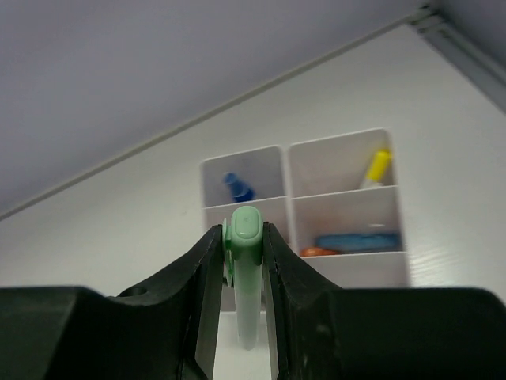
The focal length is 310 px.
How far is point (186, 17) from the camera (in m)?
0.495
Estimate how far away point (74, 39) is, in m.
0.488
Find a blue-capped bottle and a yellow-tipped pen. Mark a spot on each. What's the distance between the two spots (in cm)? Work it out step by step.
Blue-capped bottle: at (237, 188), depth: about 32.2 cm
Yellow-tipped pen: at (378, 168), depth: about 29.3 cm
Gap across the image: about 13.5 cm
Depth gap = 32.2 - 29.3 = 2.9 cm
Straight-line distance = sqrt(gap across the image^2 + depth gap^2) = sqrt(13.5^2 + 2.9^2) = 13.8 cm
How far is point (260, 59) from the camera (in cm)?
57.4
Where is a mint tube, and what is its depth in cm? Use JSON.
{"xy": [245, 270], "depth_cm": 14.3}
